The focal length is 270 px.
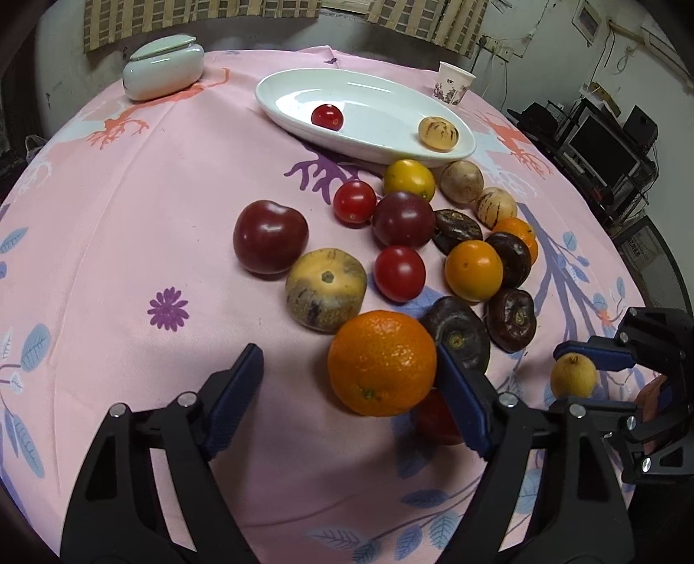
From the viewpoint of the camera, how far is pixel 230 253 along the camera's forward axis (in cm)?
14.6

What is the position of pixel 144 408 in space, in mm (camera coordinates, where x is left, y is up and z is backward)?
(96, -63, -87)

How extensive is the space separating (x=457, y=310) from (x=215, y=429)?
0.407 feet

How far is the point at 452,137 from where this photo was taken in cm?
24.0

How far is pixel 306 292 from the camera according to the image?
11.6 centimetres

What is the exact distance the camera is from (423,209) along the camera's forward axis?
156 millimetres

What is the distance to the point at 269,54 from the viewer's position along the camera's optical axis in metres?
0.400

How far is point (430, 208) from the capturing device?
161mm

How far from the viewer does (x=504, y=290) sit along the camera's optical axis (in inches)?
6.13

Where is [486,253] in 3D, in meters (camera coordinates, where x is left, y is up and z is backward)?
(-0.085, 0.013, -0.146)

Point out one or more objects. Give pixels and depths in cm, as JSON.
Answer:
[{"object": "red tomato", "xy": [436, 419], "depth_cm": 10.0}, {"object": "dark brown fruit", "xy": [460, 334], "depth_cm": 12.7}]

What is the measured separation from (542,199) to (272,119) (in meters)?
0.350

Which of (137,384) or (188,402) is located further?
(137,384)

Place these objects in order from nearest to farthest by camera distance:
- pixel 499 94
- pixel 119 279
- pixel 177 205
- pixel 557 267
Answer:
pixel 119 279 < pixel 177 205 < pixel 557 267 < pixel 499 94

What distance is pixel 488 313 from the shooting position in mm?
154

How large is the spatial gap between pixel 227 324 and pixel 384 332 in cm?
7.9

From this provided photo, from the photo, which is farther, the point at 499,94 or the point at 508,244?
the point at 499,94
